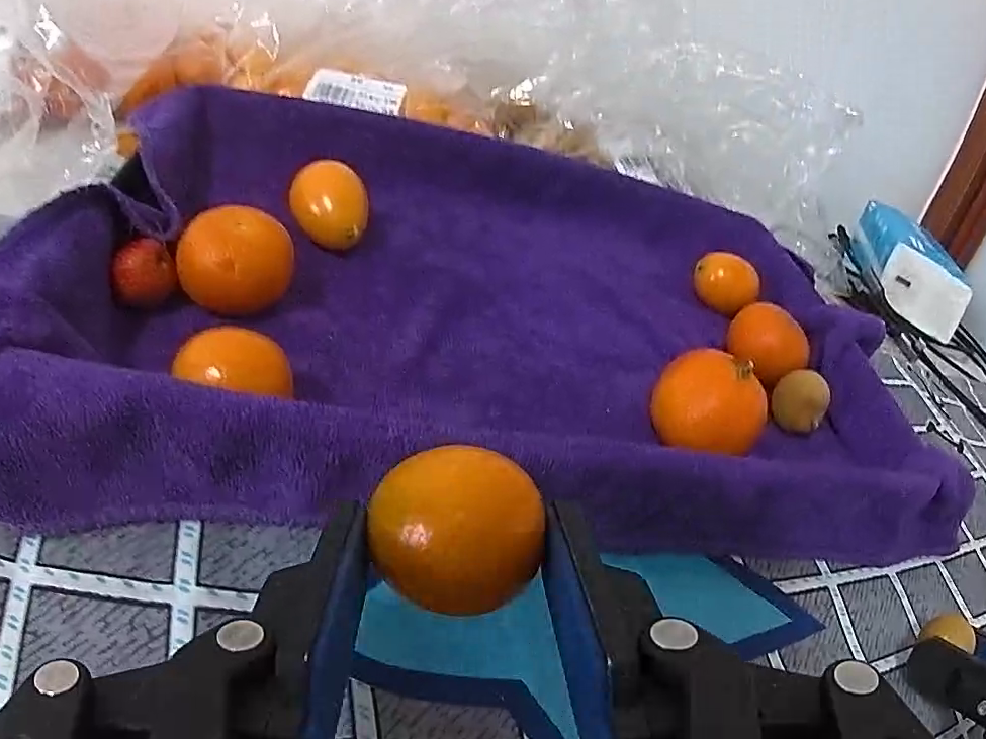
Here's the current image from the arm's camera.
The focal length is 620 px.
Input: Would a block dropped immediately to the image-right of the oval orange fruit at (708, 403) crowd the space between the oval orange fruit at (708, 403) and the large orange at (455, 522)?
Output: No.
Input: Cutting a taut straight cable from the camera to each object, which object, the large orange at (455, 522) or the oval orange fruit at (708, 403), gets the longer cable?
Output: The oval orange fruit.
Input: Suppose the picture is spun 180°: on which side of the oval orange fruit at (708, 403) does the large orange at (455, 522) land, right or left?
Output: Right.
